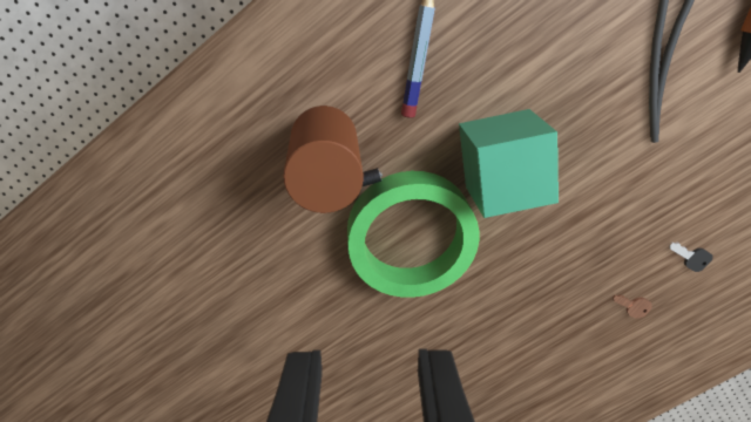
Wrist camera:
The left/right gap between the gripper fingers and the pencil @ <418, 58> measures 34 mm to the right.
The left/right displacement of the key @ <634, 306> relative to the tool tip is 239 mm to the right.
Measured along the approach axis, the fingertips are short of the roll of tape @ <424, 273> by 244 mm.
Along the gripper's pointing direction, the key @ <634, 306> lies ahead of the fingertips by 266 mm.
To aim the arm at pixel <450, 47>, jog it 56 mm to the right and 33 mm up.
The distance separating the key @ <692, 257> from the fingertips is 414 mm.
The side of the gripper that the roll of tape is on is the right.
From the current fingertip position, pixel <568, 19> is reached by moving 135 mm to the right, 50 mm up and 263 mm forward.
